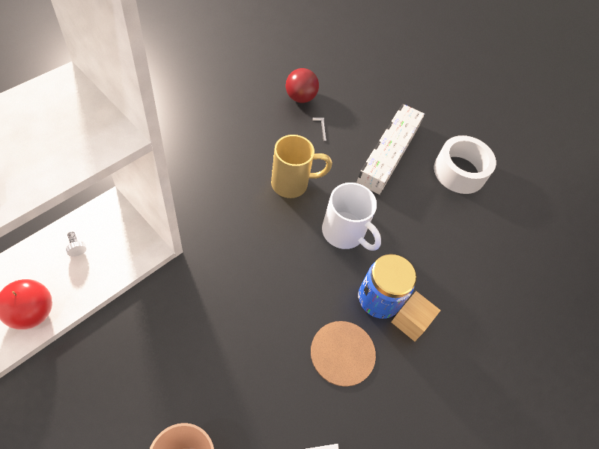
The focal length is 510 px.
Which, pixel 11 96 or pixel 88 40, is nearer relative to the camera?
pixel 88 40

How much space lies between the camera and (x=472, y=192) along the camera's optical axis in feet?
3.128

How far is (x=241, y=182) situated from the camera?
0.910 meters

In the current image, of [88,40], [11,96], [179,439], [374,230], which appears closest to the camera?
[88,40]

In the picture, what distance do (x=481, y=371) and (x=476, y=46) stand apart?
2.547 feet

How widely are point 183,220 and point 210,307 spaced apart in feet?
0.546

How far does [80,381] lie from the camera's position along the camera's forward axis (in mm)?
705

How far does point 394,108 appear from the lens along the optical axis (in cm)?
104.8

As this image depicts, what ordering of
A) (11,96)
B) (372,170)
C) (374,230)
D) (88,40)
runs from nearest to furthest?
(88,40)
(11,96)
(374,230)
(372,170)

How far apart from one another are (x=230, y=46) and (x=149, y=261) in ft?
1.774

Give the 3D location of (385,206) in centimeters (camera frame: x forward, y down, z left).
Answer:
(91.7, -3.3, -15.7)

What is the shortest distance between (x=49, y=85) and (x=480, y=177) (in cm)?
70.4

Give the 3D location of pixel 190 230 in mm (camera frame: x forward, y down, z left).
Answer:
(847, 11, 183)

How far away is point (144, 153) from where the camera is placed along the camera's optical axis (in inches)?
22.95

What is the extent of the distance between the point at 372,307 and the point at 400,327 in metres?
0.058

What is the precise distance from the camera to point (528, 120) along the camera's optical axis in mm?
1073

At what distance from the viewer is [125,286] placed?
0.770 metres

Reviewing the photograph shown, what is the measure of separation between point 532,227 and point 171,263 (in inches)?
25.53

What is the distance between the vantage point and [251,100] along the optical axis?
1.017 m

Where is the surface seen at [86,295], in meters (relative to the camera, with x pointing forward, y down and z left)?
(0.756, 0.106, 0.319)

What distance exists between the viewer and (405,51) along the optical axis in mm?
1148

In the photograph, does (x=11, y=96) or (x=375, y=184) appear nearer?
(x=11, y=96)

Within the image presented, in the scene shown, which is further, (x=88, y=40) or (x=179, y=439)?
(x=179, y=439)
